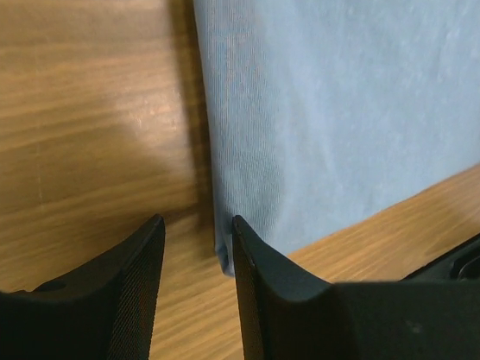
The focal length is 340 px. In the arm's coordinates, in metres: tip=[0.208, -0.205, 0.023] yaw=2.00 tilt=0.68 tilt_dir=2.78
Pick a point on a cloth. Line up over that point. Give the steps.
Cloth: pixel (344, 73)
Spot straight below the gripper: (185, 211)
Gap right in the image ≈ 0.083 m
Gap up in the image ≈ 0.059 m
Image right, in the arm's axes = (cos(yaw), sin(yaw)) = (cos(2.00), sin(2.00)) = (-0.416, 0.909)
Image up, in the arm's axes = (-sin(yaw), cos(yaw)) = (-0.909, -0.416)
Move = gap right · image right + gap up · image up = 0.083 · (-0.416, 0.909) + 0.059 · (-0.909, -0.416) = (-0.088, 0.051) m
New position = tip + move = (0.208, -0.205) + (-0.088, 0.051) = (0.120, -0.154) m
Distance to move = √((-0.088)² + 0.051²) = 0.102 m
Lined up already (within 0.02 m)? 0.102 ≥ 0.02, so no
